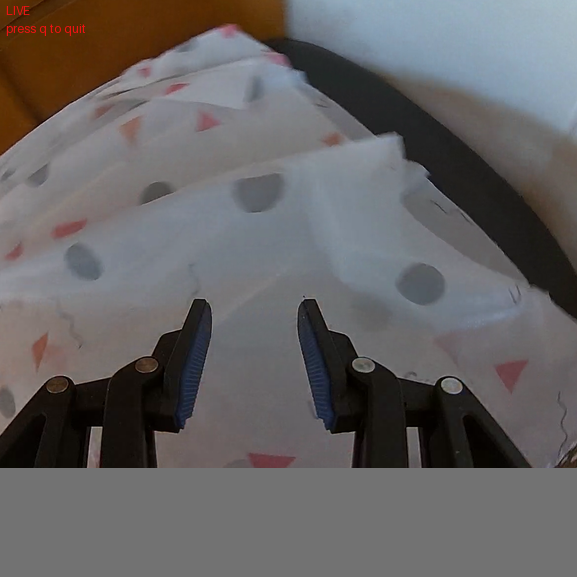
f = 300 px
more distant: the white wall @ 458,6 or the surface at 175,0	surface at 175,0
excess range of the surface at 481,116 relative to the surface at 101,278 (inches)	2.6
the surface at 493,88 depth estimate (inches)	8.6
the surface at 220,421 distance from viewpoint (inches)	6.1
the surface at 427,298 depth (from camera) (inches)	6.6
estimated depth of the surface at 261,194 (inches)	6.8
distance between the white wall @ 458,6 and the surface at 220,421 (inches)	15.2
